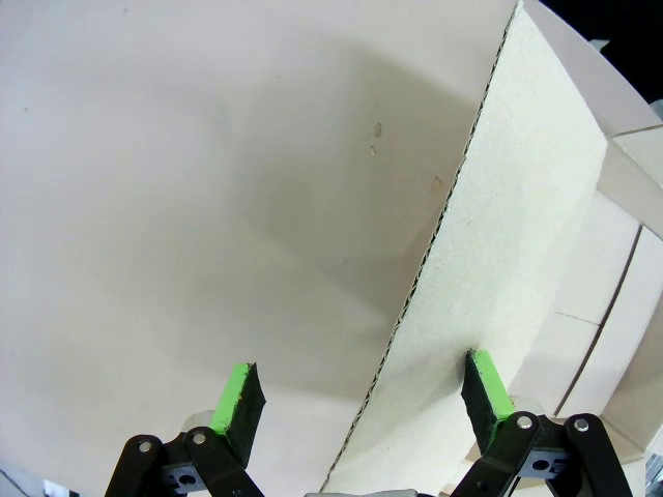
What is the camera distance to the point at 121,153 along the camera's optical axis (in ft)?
0.680

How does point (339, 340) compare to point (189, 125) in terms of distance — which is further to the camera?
point (339, 340)

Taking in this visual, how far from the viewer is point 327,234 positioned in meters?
0.256

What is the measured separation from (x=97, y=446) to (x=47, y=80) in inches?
12.15

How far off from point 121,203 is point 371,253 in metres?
0.177

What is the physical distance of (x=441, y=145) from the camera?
0.253m

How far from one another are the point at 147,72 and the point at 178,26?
0.036 metres

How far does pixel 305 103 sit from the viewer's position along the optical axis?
0.225 meters

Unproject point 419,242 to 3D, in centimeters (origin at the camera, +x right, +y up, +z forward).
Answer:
(6.0, 1.8, 27.2)

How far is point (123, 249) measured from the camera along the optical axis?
0.226 m

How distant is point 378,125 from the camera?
240 mm

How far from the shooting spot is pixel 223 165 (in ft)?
0.741

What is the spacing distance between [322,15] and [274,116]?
0.255 feet

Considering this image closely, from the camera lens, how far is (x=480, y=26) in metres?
0.230

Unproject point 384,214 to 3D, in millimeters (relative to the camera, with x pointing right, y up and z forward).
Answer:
(32, 37, 260)

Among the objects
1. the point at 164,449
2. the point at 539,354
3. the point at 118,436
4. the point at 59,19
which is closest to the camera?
the point at 164,449

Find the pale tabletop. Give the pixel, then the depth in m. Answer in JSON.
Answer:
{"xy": [208, 155], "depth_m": 0.222}

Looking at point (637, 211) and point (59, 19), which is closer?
point (59, 19)
